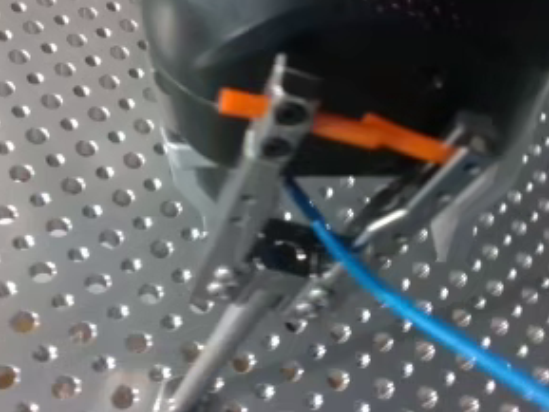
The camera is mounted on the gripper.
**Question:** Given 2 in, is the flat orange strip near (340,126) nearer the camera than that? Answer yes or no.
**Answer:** No.

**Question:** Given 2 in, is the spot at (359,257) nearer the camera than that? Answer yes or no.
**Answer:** No.

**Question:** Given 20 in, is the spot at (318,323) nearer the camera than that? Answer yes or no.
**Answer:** Yes.

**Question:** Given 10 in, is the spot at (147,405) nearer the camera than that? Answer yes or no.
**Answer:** Yes.

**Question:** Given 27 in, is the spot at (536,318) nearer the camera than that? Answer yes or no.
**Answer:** Yes.

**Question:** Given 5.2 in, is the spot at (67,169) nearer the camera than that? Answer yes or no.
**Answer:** No.

